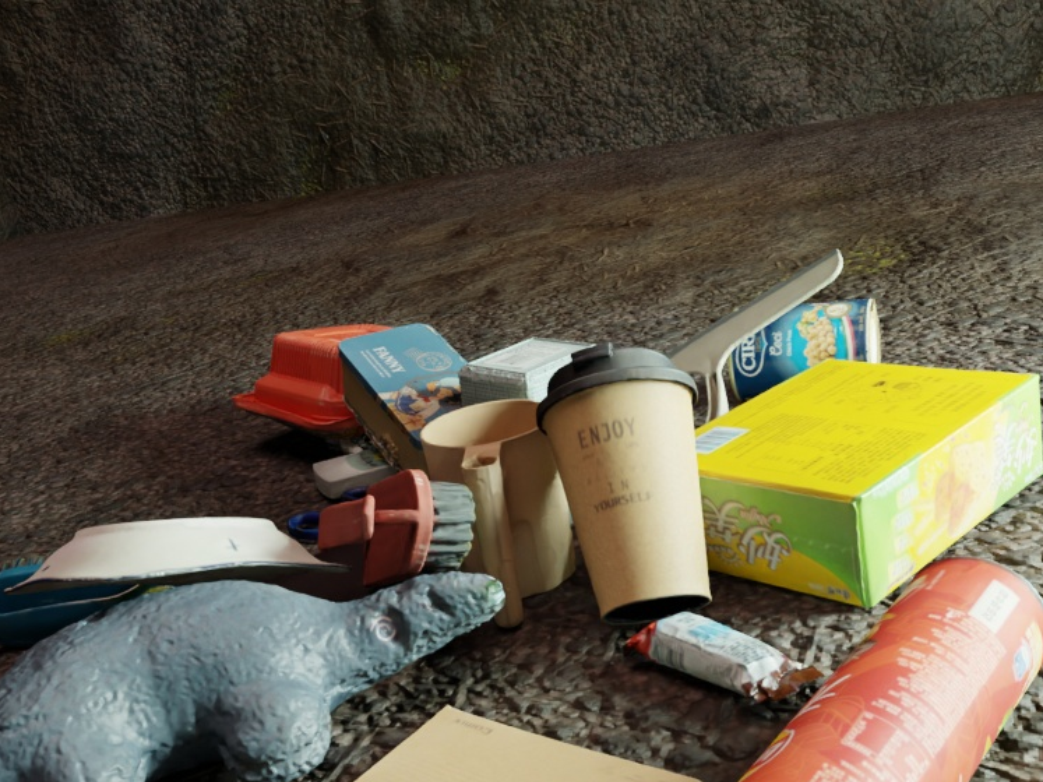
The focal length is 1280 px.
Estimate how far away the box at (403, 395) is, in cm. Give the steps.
Edges: (403, 325), (402, 469)
Real size across the view ≈ 11.3 cm
Size in the image = √((403 - 402)² + (469 - 325)²) = 144 px
Distance = focal length × real size / size in the image = 1280 × 11.3 / 144 = 100.4 cm
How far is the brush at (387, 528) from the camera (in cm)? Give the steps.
Edges: (317, 545), (474, 508)
Real size across the view ≈ 9.2 cm
Size in the image = √((474 - 317)² + (545 - 508)²) = 161 px
Distance = focal length × real size / size in the image = 1280 × 9.2 / 161 = 73.1 cm
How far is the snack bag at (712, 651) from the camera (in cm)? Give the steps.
Edges: (647, 624), (809, 684)
Real size across the view ≈ 8.7 cm
Size in the image = √((809 - 647)² + (684 - 624)²) = 173 px
Distance = focal length × real size / size in the image = 1280 × 8.7 / 173 = 64.4 cm
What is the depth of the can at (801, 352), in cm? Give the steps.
Edges: (727, 366), (879, 321)
Real size across the view ≈ 12.6 cm
Size in the image = √((879 - 727)² + (366 - 321)²) = 159 px
Distance = focal length × real size / size in the image = 1280 × 12.6 / 159 = 101.4 cm
